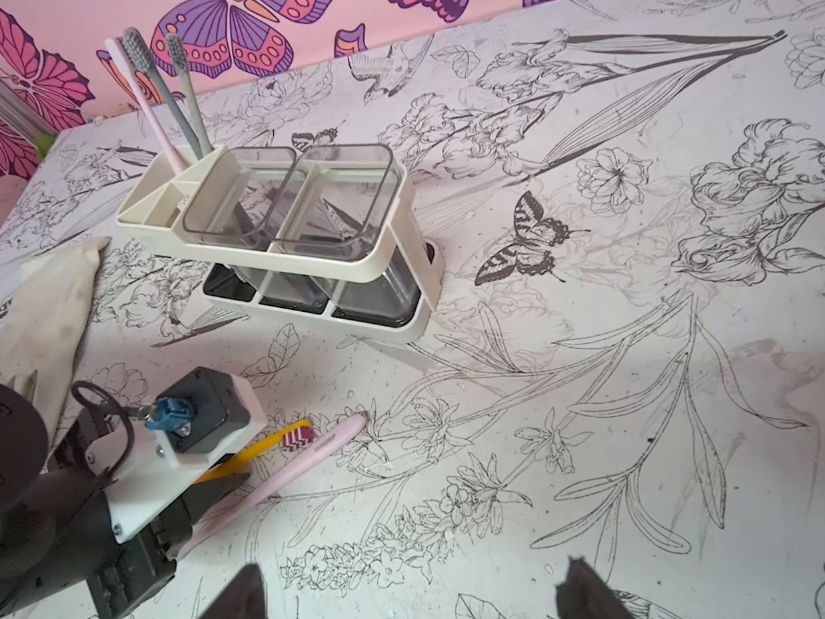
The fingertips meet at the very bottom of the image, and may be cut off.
1. In image space from the wrist cam, does the gripper go up or down toward the toothbrush at pixel (176, 160)? Reply in plain English.
For the fingers to point right at the toothbrush at pixel (176, 160), the wrist-cam view says move up.
2. For a student exercise: find the displacement, in the gripper frame, from the fingertips to the grey-white brush at pixel (180, 60). No need to be exact. Reply in plain English.
To bring the fingertips to the grey-white brush at pixel (180, 60), the gripper must move 0.16 metres left, 0.11 metres up and 0.29 metres forward.
3. left shift needed to align gripper with the pink brush at pixel (331, 443)? Return a boolean.
True
4. how far do I still have to push forward to be even with the toothbrush at pixel (176, 160)
No need to be exact. Reply in plain English.
Projected onto the approach axis, the distance from the fingertips to the toothbrush at pixel (176, 160) comes to 0.32 metres.
5. Give the depth of the pink brush at pixel (331, 443) relative to the camera. No need to be exact. Reply in plain English.
The range from the camera to the pink brush at pixel (331, 443) is 0.32 metres.
6. Estimate the left/right move needed to align the gripper with the toothbrush at pixel (176, 160). No need to be exact. Reply in plain English.
The off-center distance of the toothbrush at pixel (176, 160) from the gripper centerline is 0.20 metres left.
